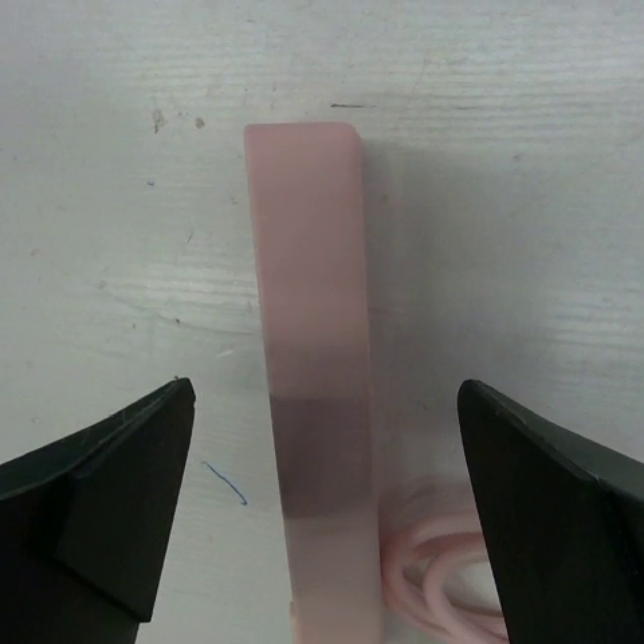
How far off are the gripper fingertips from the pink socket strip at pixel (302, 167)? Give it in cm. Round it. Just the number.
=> 6
